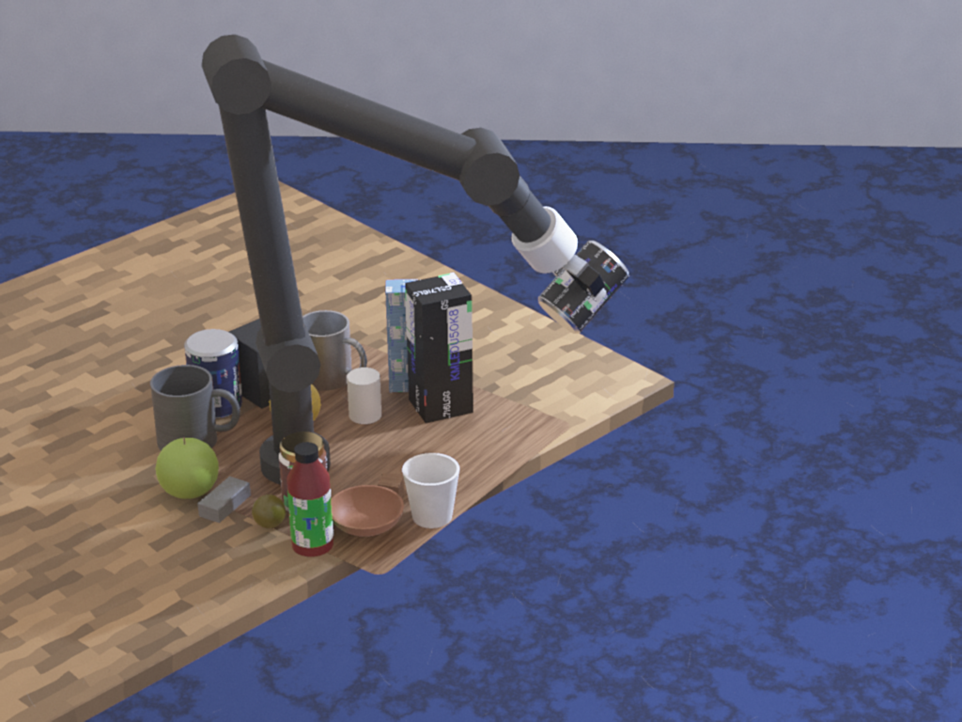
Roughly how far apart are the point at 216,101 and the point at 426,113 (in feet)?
11.211

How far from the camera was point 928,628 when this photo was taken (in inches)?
153.83

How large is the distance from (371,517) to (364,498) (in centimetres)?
3.3

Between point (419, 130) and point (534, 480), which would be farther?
point (534, 480)

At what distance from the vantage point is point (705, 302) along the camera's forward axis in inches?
197.23

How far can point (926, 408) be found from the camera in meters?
4.582

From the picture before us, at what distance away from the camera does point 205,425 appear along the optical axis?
277.8 cm

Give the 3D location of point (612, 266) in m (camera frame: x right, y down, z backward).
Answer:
(0.176, -0.127, -2.709)

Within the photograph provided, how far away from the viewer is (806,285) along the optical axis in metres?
5.078

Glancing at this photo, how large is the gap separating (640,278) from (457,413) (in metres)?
2.310

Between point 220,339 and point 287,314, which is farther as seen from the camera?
point 220,339

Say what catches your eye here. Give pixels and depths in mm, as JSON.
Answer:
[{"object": "can", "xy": [218, 364], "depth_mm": 2821}, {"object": "box", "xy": [440, 347], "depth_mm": 2799}]

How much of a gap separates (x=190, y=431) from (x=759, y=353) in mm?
2293

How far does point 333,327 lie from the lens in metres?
2.959

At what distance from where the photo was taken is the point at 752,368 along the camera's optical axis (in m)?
4.740

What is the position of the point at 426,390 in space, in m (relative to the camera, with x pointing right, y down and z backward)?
(-0.077, 0.041, -2.825)

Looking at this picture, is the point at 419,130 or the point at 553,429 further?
the point at 553,429

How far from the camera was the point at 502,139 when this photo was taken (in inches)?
229.77
